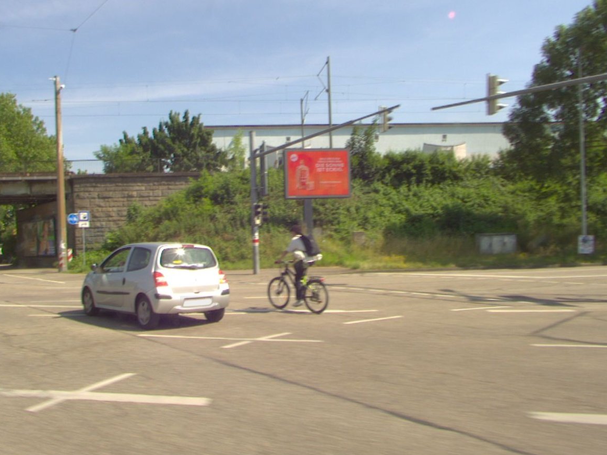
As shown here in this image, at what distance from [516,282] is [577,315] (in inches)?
263

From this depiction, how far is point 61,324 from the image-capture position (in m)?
8.78

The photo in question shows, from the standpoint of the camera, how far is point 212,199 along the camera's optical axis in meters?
33.2

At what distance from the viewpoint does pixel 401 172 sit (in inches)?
1435

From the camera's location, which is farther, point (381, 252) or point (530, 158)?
point (530, 158)

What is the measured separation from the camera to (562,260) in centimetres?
2616

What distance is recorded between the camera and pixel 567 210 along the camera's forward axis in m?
31.0

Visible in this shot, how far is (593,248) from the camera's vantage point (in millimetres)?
26261

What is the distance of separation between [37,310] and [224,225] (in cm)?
1925

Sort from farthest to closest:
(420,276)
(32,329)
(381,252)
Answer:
(381,252) → (420,276) → (32,329)

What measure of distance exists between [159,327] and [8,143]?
6633 centimetres

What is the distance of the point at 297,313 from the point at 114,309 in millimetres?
3697

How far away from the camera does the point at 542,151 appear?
32421mm

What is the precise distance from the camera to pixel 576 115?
30869 mm

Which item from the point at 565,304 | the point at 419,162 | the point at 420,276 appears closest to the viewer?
the point at 565,304

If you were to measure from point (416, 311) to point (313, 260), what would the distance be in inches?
96.0

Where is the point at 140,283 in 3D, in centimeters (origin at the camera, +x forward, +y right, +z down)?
(863, -282, 93)

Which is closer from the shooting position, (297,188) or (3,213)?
(297,188)

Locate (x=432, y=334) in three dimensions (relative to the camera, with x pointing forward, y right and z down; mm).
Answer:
(8360, 2035, 1638)

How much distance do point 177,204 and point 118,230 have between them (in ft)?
17.1

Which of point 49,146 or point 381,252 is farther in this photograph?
point 49,146

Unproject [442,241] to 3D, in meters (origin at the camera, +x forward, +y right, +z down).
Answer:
(28.83, 7.54, 0.74)

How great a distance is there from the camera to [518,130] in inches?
1135
